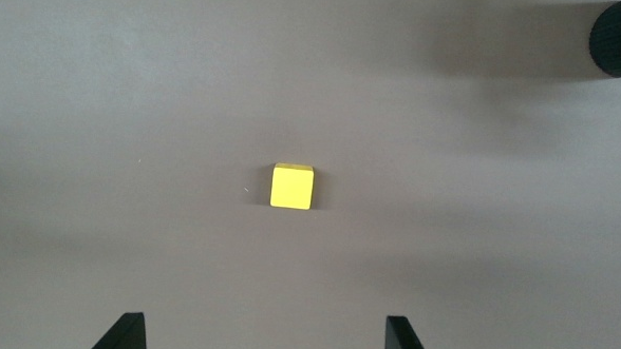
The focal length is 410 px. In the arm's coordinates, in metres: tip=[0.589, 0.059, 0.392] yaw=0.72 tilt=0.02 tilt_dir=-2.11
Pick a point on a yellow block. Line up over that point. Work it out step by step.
Yellow block: at (294, 187)
Where the gripper would land: (291, 190)
Error right in the picture ~ 0.004 m
Error up in the picture ~ 0.005 m
Picture right, in the arm's axes = (cos(yaw), sin(yaw)) = (cos(0.72), sin(0.72)) = (0.752, 0.659)
Picture up, in the arm's axes = (-sin(yaw), cos(yaw)) = (-0.659, 0.752)
Move = error right * picture right + error up * picture up = 0.004 * (0.752, 0.659) + 0.005 * (-0.659, 0.752) = (0.000, 0.006) m
Goal = tip + move = (0.589, 0.059) + (0.000, 0.006) = (0.589, 0.065) m
Length of the move = sqrt(0.000**2 + 0.006**2) = 0.006 m
Lined up already (within 0.02 m)? 0.006 < 0.02, so yes
